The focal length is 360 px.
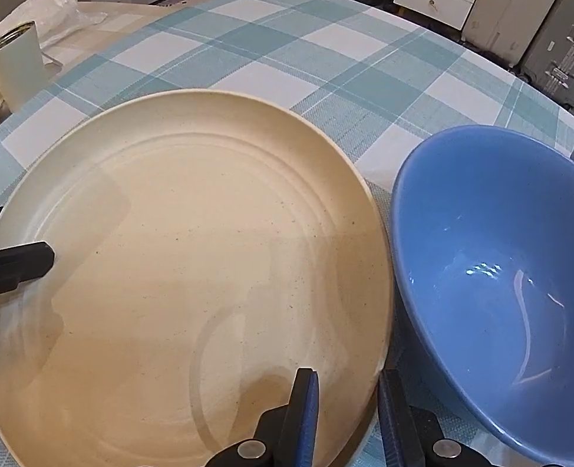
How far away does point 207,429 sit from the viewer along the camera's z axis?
5.35 inches

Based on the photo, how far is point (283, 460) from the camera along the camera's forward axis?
0.071 m

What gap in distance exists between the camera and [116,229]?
0.183 meters

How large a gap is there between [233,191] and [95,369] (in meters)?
0.116

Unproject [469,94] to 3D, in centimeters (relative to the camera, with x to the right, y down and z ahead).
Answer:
(20.4, -17.3, 36.5)

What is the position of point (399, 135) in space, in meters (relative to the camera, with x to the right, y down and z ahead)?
(0.095, -0.089, 0.301)

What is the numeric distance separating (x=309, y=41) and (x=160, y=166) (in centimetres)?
28.8

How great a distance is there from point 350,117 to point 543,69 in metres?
1.688

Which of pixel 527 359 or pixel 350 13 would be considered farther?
pixel 350 13

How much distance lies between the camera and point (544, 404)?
0.148 meters

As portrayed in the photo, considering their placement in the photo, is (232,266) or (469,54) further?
(469,54)

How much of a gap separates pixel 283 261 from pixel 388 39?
1.284ft

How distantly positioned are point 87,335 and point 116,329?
0.059ft

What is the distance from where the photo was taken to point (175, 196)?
0.633 ft

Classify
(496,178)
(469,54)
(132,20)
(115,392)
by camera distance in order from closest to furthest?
(115,392) < (496,178) < (469,54) < (132,20)

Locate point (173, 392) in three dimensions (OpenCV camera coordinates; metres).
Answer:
(-0.054, 0.069, 0.146)

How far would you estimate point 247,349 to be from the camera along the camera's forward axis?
157 mm

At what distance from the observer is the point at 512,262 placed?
202 millimetres

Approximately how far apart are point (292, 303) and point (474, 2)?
1.871m

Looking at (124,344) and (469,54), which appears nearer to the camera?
(124,344)

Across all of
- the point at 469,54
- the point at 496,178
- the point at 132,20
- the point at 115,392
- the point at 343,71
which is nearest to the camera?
the point at 115,392

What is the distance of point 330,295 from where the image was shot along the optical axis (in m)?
0.162

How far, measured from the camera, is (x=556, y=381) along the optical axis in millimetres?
157
